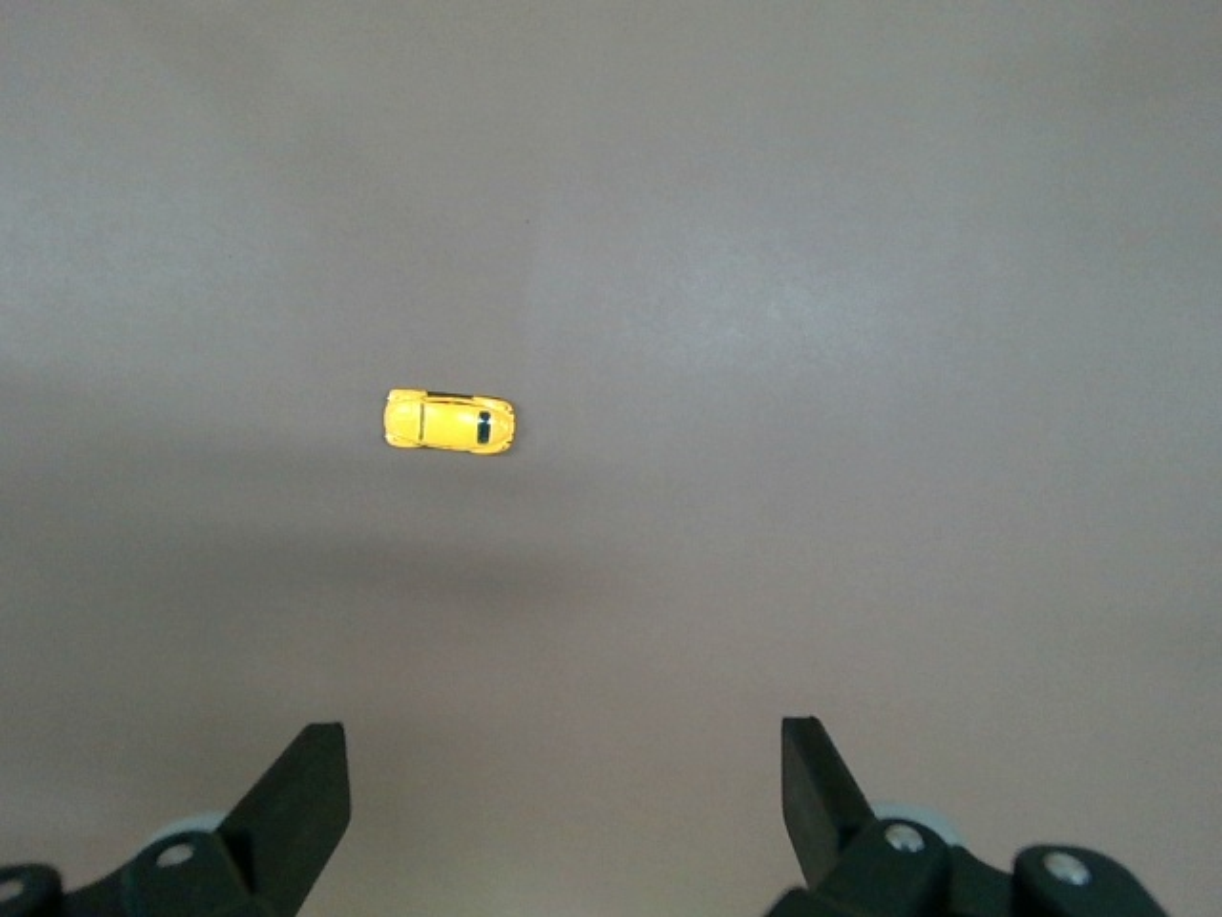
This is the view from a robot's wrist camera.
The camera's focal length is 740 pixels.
Q1. Quick check: the yellow beetle car wider than 2.8 centimetres?
A1. Yes.

Q2. From the camera, how far is the yellow beetle car? Tell me briefly.
A2. The depth is 58.4 centimetres.

Q3. Give me the longest visible dimension of the yellow beetle car. Tell me briefly.
A3. close to 10.2 centimetres

